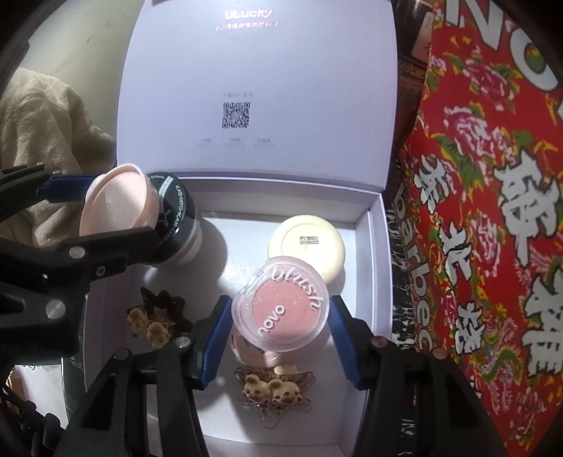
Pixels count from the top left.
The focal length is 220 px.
Euclidean the surface at <208, 397>–the surface at <360, 110> ... 0.25 meters
viewer distance to the surface at <314, 356> ... 0.16 meters
front-most of the surface at <150, 373>, the surface at <418, 146> ... the surface at <150, 373>
direct distance the surface at <150, 373>–the surface at <418, 146> ... 0.20 meters
camera distance the surface at <160, 164> minus the surface at <324, 84> ... 0.03 meters
closer: the surface at <360, 110> or the surface at <208, 397> ... the surface at <360, 110>
